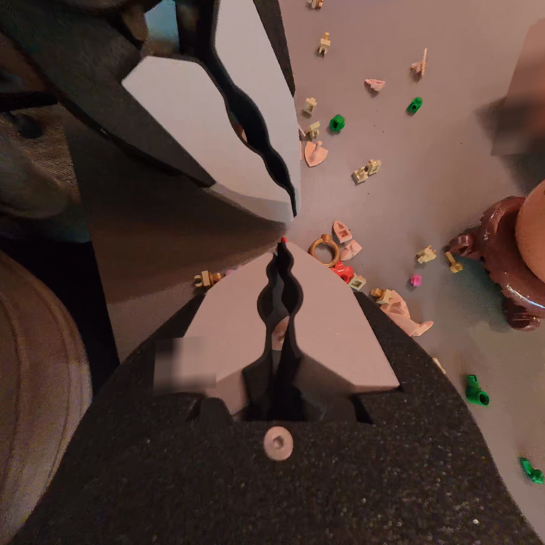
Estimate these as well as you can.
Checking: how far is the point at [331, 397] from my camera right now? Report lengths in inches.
Roughly 2.6 inches.
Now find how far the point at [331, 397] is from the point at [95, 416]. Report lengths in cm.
About 5.7 centimeters apart.
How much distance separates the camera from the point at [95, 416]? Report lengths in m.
Roughly 0.059 meters.
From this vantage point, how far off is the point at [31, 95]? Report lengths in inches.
Roughly 8.2 inches from the viewpoint.
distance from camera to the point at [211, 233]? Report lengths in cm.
Approximately 14.6 centimeters.
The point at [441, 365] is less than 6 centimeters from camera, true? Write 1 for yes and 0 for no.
0
